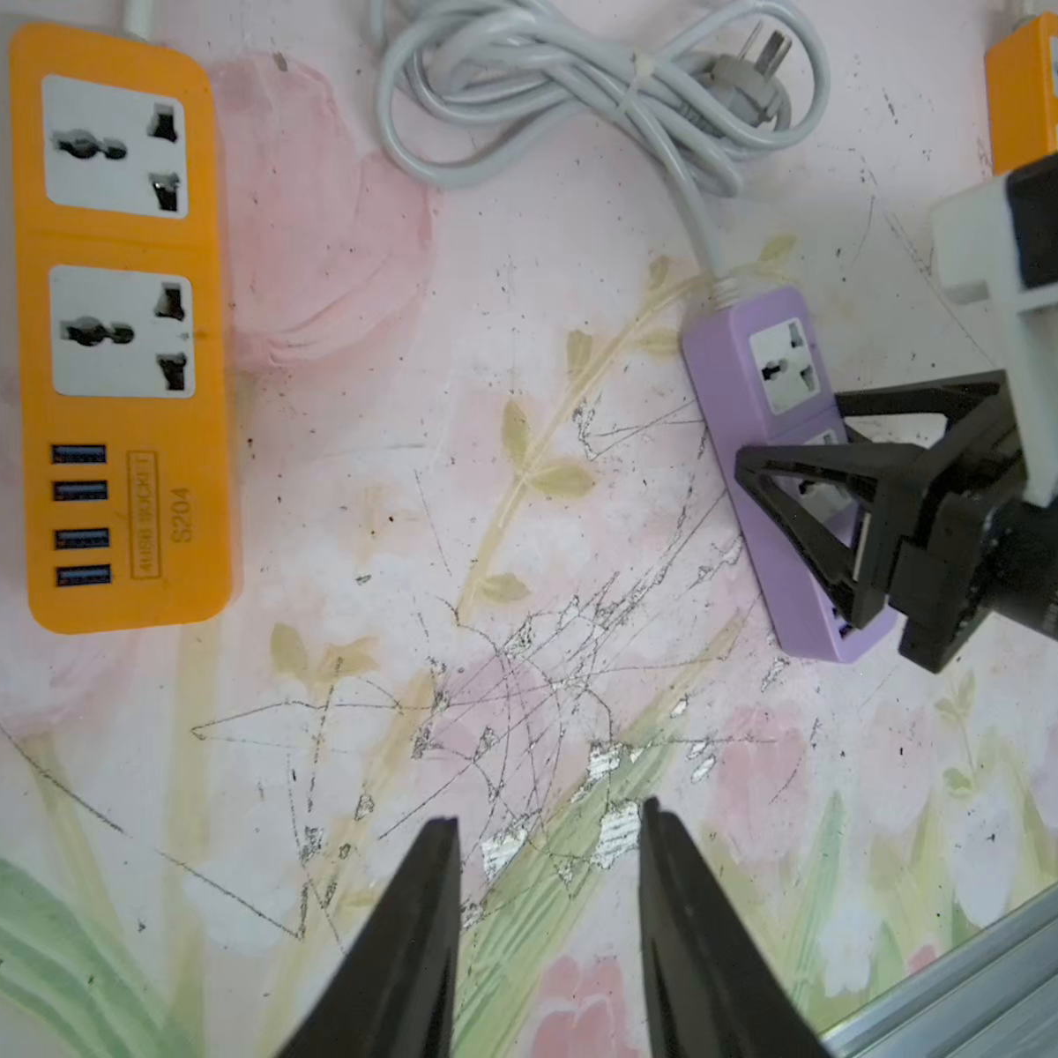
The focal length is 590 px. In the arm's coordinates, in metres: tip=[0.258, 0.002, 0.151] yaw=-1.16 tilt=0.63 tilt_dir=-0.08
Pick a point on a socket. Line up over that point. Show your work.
Socket: at (114, 130)
Where the gripper would land: (430, 687)
Gap right in the image ≈ -0.097 m
Gap up in the image ≈ 0.160 m
Image right, in the arm's axes = (cos(yaw), sin(yaw)) = (cos(-1.16), sin(-1.16)) = (0.399, -0.917)
Image up, in the arm's axes = (-sin(yaw), cos(yaw)) = (0.917, 0.399)
Move = gap right × image right + gap up × image up = -0.097 × (0.399, -0.917) + 0.160 × (0.917, 0.399) = (0.108, 0.153) m
Target = tip + move = (0.258, 0.002) + (0.108, 0.153) = (0.366, 0.155) m
Length of the move = √(0.108² + 0.153²) = 0.187 m
Lined up before moving (within 0.02 m)? 0.187 ≥ 0.02, so no
